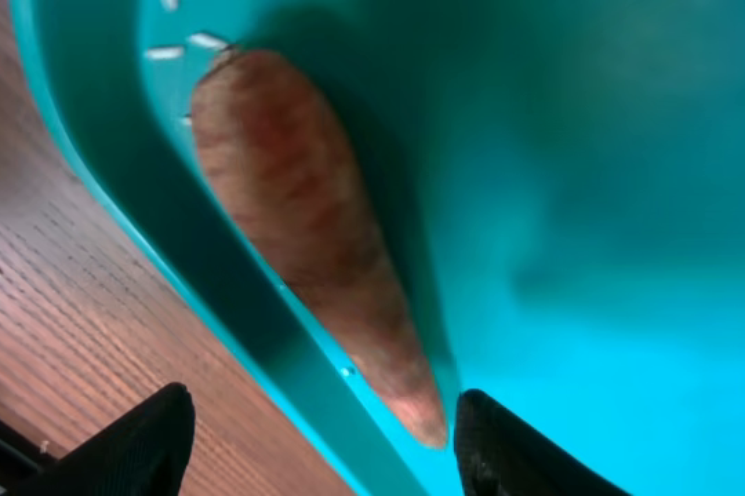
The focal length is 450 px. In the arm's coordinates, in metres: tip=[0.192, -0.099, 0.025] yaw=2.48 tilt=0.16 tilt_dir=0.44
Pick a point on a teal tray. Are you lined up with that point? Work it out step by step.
Teal tray: pixel (555, 119)
Going straight down, the gripper lands at: (326, 353)
Error right in the image: about 0.044 m
Error up in the image: about 0.054 m
Image right, in the arm's axes = (cos(yaw), sin(yaw)) = (cos(2.48), sin(2.48)) = (-0.789, 0.614)
Image up, in the arm's axes = (-sin(yaw), cos(yaw)) = (-0.614, -0.789)
Move = error right * image right + error up * image up = 0.044 * (-0.789, 0.614) + 0.054 * (-0.614, -0.789) = (-0.068, -0.016) m
New position = tip + move = (0.192, -0.099) + (-0.068, -0.016) = (0.124, -0.115) m
Length of the move = sqrt((-0.068)^2 + (-0.016)^2) = 0.070 m
Lined up (within 0.02 m)? 0.070 >= 0.02, so no
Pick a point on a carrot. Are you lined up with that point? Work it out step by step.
Carrot: pixel (279, 167)
Going straight down, the gripper lands at: (326, 353)
Error right in the image: about -0.008 m
Error up in the image: about 0.052 m
Image right, in the arm's axes = (cos(yaw), sin(yaw)) = (cos(2.48), sin(2.48)) = (-0.789, 0.614)
Image up, in the arm's axes = (-sin(yaw), cos(yaw)) = (-0.614, -0.789)
Move = error right * image right + error up * image up = -0.008 * (-0.789, 0.614) + 0.052 * (-0.614, -0.789) = (-0.026, -0.046) m
New position = tip + move = (0.192, -0.099) + (-0.026, -0.046) = (0.166, -0.145) m
Length of the move = sqrt((-0.026)^2 + (-0.046)^2) = 0.053 m
Lined up (within 0.02 m)? 0.053 >= 0.02, so no
